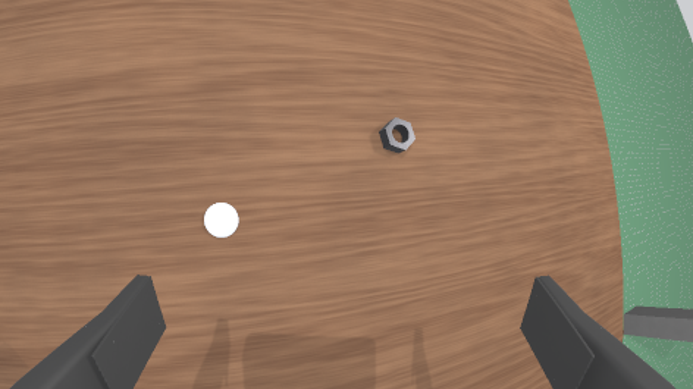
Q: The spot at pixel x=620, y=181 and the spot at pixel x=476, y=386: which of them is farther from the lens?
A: The spot at pixel x=620, y=181.
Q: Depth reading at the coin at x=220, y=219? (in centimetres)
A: 19.9 centimeters.
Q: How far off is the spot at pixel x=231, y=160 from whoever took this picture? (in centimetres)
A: 20.7 centimeters.
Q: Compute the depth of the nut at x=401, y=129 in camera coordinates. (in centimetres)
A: 24.3 centimeters.
